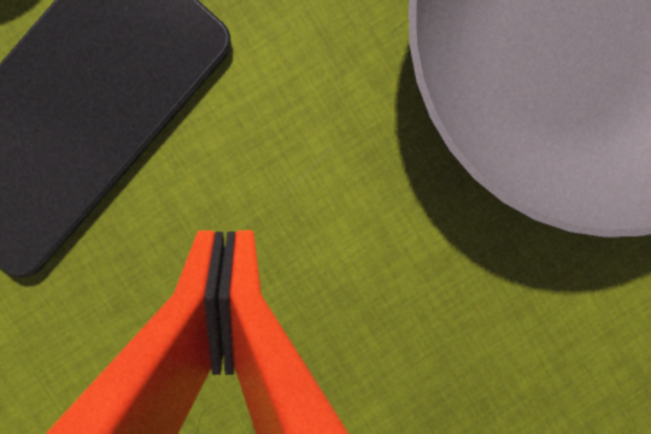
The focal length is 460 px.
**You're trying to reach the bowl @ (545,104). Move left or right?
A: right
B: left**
A: right

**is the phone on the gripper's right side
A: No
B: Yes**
A: No

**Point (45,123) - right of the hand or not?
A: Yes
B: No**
B: No

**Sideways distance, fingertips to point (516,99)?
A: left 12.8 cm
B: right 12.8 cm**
B: right 12.8 cm

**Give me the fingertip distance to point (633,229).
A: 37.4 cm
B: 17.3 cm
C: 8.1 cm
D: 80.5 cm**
B: 17.3 cm

